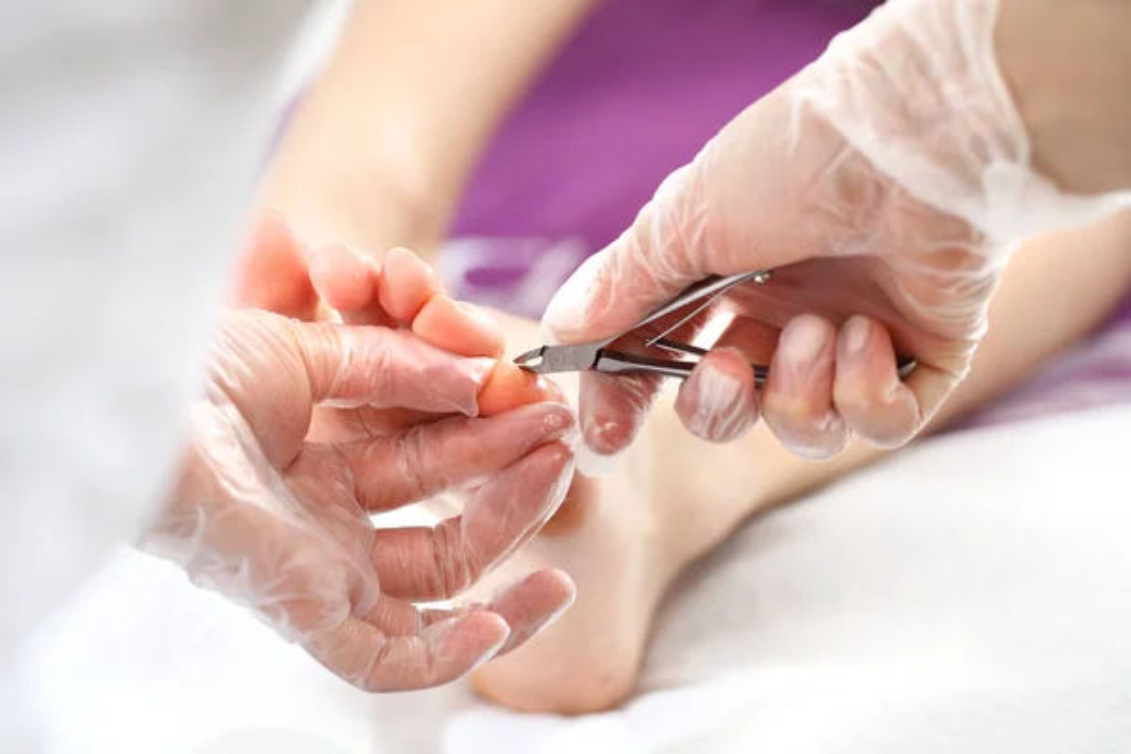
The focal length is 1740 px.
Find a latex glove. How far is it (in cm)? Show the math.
Location: (330, 492)
Edges: (195, 406), (564, 606)
Apparent span = sqrt((564 - 195)^2 + (606 - 406)^2) = 420 px
Physical span ≈ 14.0 cm
Distance from the camera = focal length * physical span / apparent span = 1740 * 14.0 / 420 = 58.0 cm
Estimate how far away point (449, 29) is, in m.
0.810
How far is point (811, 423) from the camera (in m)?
0.564
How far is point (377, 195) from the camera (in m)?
0.780
